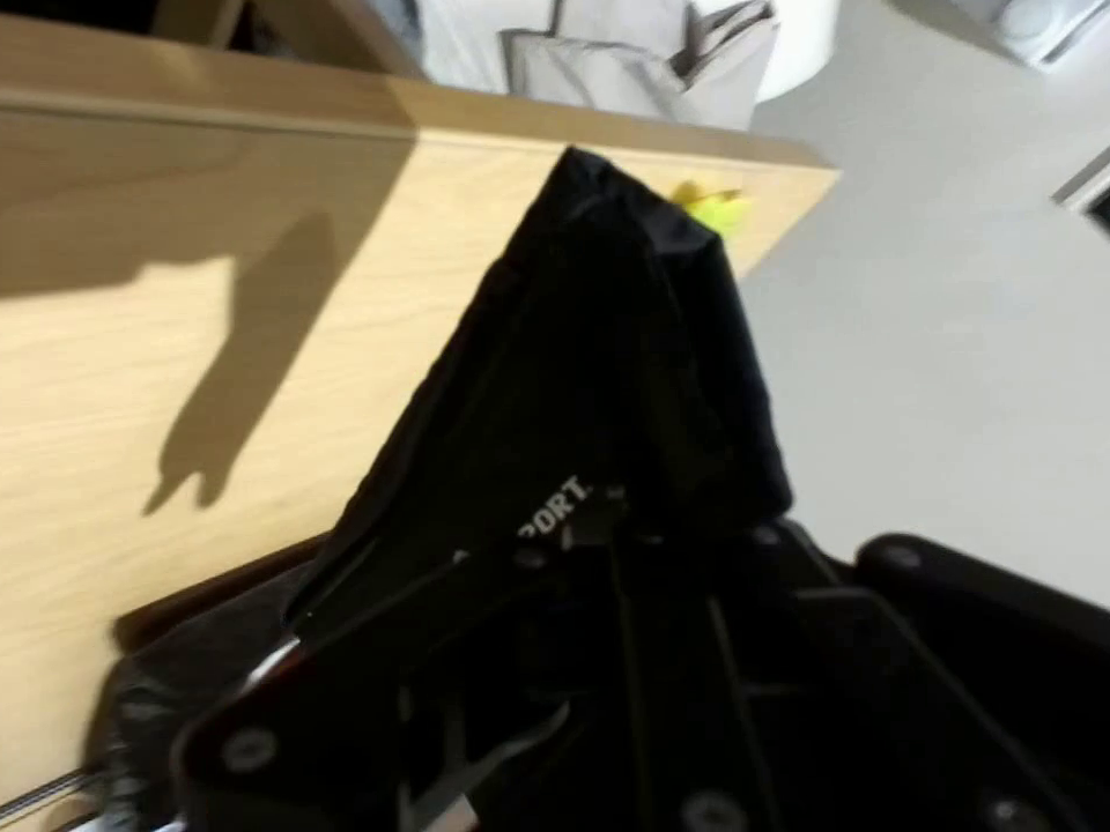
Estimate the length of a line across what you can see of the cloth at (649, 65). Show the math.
True span ≈ 30.8 cm
Opposite edges: (509, 65), (767, 65)
Apparent span = 767 − 509 = 258 px
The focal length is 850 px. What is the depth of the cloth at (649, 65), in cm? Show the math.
Distance = focal length × true span / apparent span = 850 × 30.8 / 258 = 101.5 cm
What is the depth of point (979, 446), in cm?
140.3
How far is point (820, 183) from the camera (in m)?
0.454
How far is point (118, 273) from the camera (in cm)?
20.3
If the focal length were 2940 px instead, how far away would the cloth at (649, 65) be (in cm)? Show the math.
Distance = focal length × true span / apparent span = 2940 × 30.8 / 258 = 351.0 cm
